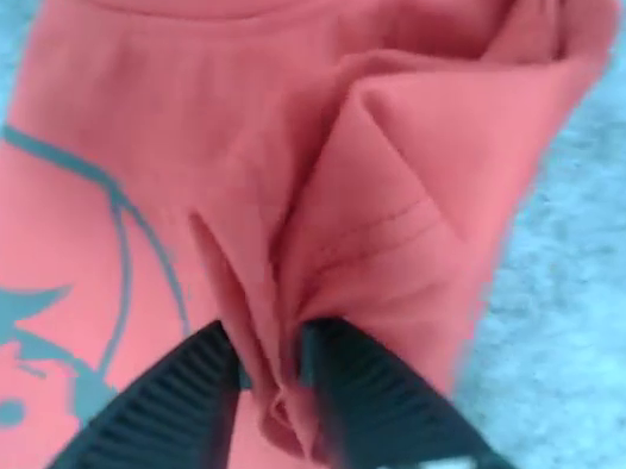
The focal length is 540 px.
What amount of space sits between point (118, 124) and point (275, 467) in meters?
0.097

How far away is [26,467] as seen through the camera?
156 millimetres

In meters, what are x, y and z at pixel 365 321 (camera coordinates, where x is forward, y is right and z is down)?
(0.128, 0.013, 0.021)

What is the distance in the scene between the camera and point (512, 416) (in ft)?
0.515

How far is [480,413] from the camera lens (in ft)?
0.516

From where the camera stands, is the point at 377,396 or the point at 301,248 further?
the point at 301,248

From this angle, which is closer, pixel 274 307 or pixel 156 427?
pixel 156 427

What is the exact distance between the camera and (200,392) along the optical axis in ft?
0.327

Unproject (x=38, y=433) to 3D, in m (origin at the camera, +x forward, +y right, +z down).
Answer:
(0.153, -0.078, 0.057)

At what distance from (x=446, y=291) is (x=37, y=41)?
0.113 metres

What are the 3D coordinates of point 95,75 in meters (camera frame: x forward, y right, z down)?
(0.123, -0.050, -0.037)

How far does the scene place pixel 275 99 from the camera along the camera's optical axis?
121 mm

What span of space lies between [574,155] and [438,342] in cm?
5.7

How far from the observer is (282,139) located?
0.122 meters

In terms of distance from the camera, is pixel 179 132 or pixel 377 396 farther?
pixel 179 132

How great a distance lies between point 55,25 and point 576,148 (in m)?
0.128

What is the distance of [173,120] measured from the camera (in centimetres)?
12.5

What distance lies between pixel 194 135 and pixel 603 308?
11.6 centimetres

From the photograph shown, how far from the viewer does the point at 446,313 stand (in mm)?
129

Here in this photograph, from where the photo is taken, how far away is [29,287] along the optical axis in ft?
0.455

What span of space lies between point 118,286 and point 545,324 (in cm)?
11.4
